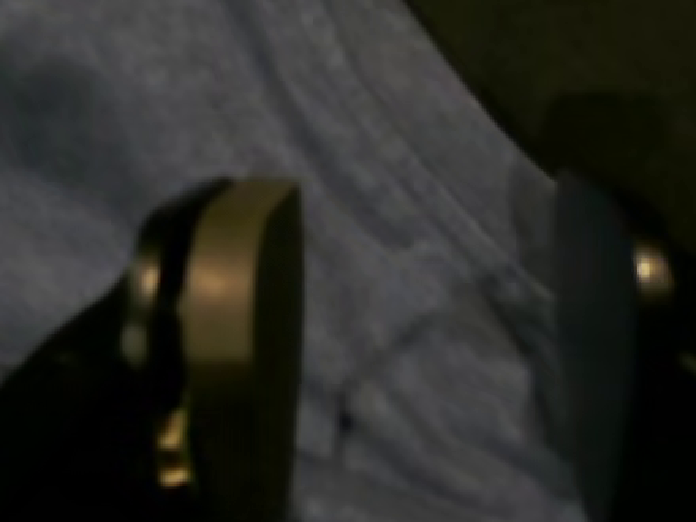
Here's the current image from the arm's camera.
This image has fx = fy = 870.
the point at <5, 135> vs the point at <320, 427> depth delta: 3 centimetres.
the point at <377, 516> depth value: 20 centimetres.
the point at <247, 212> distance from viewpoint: 9 centimetres.
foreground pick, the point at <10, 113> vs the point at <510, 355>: The point at <510, 355>.
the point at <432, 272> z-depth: 20 centimetres.
